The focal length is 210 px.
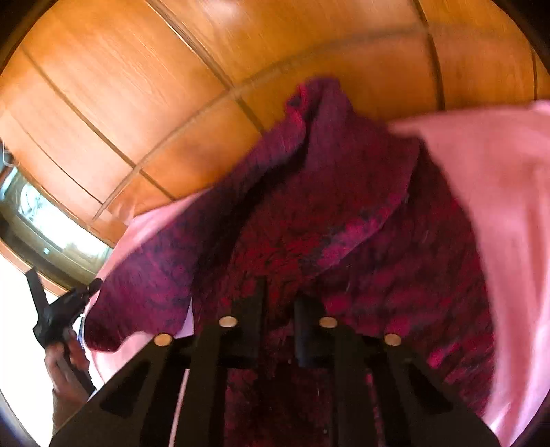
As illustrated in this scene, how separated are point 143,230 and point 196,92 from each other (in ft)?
1.745

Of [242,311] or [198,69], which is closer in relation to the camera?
[242,311]

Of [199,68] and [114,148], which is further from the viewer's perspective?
[114,148]

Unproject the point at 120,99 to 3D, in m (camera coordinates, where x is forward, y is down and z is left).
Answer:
(0.364, -0.344, 0.410)

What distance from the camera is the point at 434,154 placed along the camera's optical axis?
0.834 ft

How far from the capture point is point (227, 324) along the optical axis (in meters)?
0.075

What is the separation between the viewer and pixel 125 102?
0.375 metres

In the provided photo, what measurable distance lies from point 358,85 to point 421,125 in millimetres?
146

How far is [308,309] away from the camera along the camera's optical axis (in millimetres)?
88

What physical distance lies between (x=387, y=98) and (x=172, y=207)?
674 millimetres

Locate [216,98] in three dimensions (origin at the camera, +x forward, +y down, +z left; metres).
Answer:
(0.389, -0.289, 0.133)

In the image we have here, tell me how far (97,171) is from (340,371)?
0.946 meters

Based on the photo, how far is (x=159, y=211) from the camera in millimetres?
680

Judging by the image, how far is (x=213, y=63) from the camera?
31.4 cm

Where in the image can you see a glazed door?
[52, 227]

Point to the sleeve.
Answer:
(144, 275)

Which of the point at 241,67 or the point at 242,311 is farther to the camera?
the point at 241,67

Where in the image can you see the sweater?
[344, 206]

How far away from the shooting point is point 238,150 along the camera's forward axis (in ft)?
1.682

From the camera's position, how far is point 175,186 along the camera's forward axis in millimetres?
652
